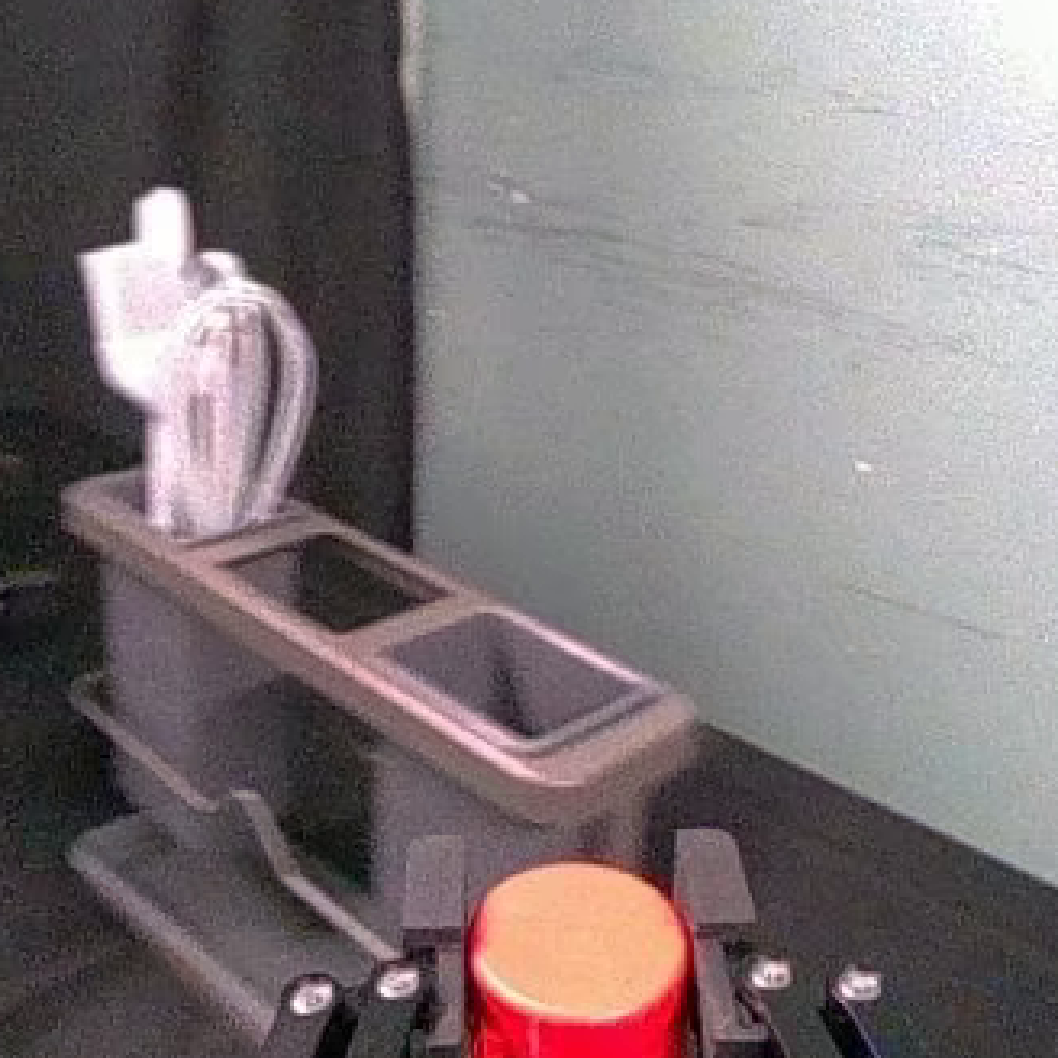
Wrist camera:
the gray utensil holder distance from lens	37 centimeters
